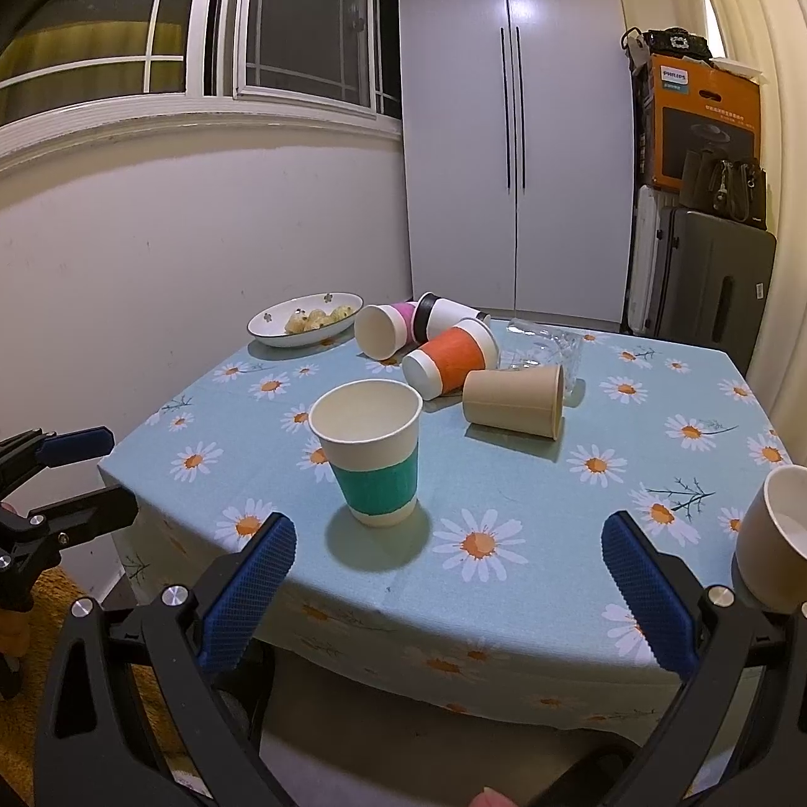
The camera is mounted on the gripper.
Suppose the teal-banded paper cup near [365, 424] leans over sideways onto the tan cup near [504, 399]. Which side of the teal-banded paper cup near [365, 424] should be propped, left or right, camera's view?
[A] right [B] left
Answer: A
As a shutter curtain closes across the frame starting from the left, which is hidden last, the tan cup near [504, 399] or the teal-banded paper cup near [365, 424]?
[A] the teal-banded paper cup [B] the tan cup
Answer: B
